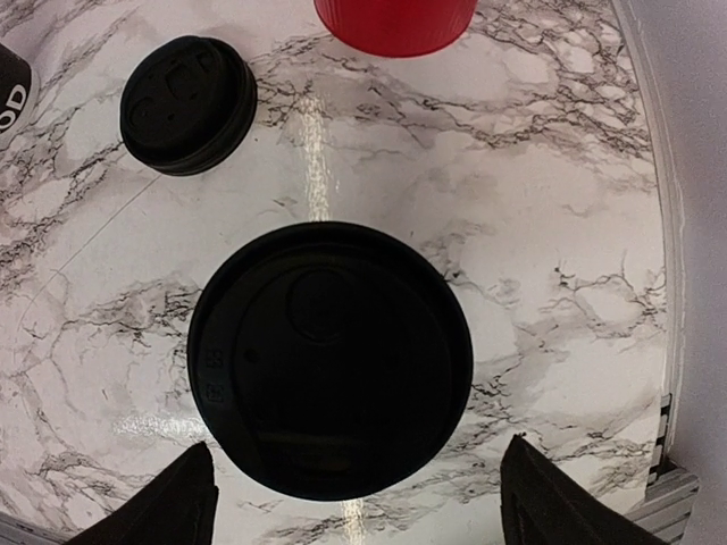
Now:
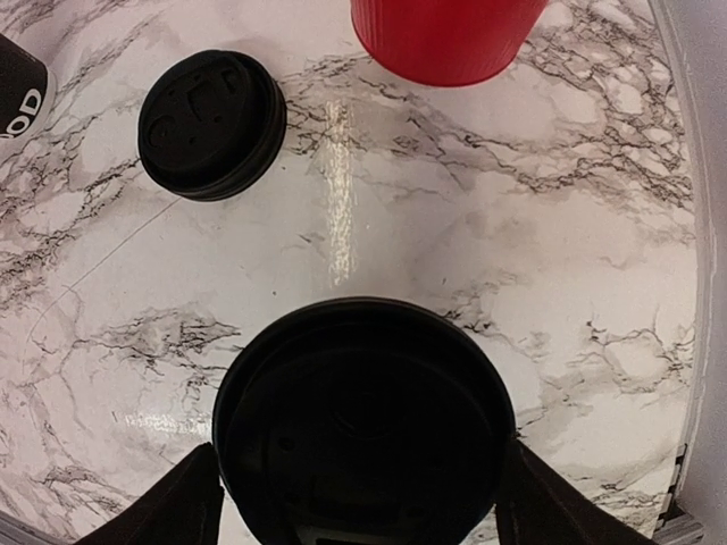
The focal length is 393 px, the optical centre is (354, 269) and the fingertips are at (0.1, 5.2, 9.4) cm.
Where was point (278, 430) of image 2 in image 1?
[243, 344]
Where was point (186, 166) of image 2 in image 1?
[166, 140]
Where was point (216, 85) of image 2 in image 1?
[191, 67]
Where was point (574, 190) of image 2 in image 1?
[530, 144]
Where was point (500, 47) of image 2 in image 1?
[452, 18]
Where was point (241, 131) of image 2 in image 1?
[215, 105]
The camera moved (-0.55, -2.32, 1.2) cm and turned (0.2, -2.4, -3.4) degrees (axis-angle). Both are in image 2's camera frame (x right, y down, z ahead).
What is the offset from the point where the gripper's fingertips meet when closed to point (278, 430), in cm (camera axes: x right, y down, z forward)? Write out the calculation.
Same point in image 1: (243, 344)
Lens distortion: too large to triangulate
Depth by eye ≈ 9.4 cm
Right of the camera ≈ -1.9 cm
Down from the camera ≈ 4.2 cm
Offset = (right, down, depth) - fingertips = (-1.9, 4.2, 9.4) - (0.1, 5.2, 9.4) = (-2.0, -1.0, 0.0) cm
Would closing now pinch that exact spot? maybe
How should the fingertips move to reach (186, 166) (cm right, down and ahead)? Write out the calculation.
Same point in image 1: (166, 140)
Lens distortion: too large to triangulate
Depth by eye ≈ 18.4 cm
Right of the camera ≈ -8.6 cm
Down from the camera ≈ -5.3 cm
Offset = (right, down, depth) - fingertips = (-8.6, -5.3, 18.4) - (0.1, 5.2, 9.4) = (-8.7, -10.5, 9.0) cm
Would closing now pinch that exact spot? no
